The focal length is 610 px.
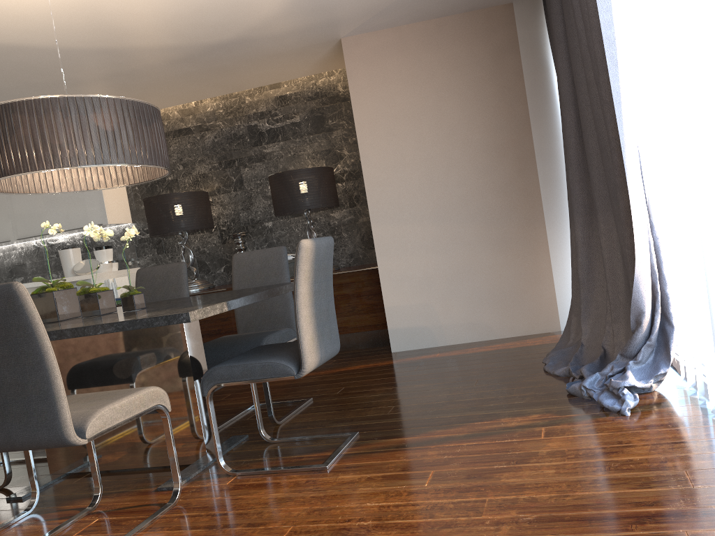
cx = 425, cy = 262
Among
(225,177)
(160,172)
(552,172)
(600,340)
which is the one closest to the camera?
(160,172)

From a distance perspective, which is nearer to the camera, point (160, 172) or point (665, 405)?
point (665, 405)

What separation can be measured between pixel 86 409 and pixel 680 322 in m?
2.43

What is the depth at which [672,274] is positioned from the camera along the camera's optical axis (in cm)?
285

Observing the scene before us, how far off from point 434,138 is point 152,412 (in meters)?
2.98

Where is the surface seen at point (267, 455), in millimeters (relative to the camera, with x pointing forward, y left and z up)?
(2866, 735, -903)

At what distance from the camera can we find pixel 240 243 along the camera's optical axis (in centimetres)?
581

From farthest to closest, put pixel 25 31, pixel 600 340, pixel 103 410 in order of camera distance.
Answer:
pixel 25 31 > pixel 600 340 > pixel 103 410

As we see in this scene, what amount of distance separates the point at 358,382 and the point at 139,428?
4.82ft

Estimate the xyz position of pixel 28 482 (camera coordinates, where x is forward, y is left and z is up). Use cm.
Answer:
(302, 195, -109)

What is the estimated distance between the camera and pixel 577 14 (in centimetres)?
313

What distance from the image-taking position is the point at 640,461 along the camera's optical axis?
2169mm

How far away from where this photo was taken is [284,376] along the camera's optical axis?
8.41 feet

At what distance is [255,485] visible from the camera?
8.25ft

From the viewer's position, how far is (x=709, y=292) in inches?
94.7

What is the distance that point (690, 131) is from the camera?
2.18m

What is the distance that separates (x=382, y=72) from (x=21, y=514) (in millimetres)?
3607

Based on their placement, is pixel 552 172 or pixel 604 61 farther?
pixel 552 172

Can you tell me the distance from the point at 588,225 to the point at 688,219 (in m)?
1.24

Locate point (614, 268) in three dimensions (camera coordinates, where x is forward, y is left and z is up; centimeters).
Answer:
(336, -104, -4)

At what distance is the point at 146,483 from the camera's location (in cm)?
274

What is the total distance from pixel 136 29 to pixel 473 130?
7.90 feet

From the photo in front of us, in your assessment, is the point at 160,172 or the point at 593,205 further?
the point at 593,205
